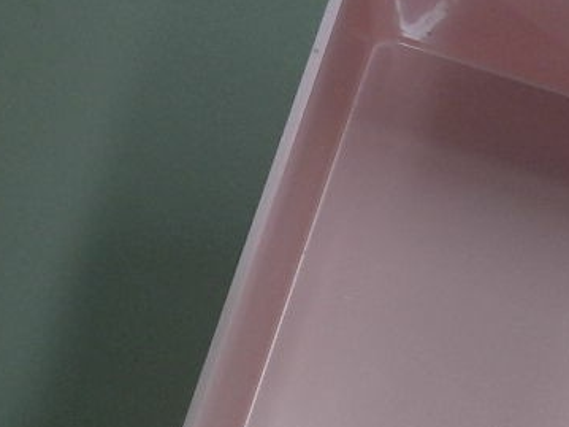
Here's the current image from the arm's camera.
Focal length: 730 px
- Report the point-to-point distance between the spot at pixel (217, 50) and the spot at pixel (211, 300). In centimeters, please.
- The 3D distance between the spot at pixel (217, 50) and the spot at pixel (211, 300) comes to 11.6cm.
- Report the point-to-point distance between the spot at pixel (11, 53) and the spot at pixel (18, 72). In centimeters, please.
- The 3D distance between the spot at pixel (11, 53) and the spot at pixel (18, 72) comes to 1.0cm.
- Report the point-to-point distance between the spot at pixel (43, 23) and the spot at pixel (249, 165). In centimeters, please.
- The 3D distance between the spot at pixel (43, 23) and the spot at pixel (249, 165) comes to 12.0cm.
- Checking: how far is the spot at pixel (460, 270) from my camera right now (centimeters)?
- The distance between the lens and the spot at pixel (460, 270) is 32.4cm.
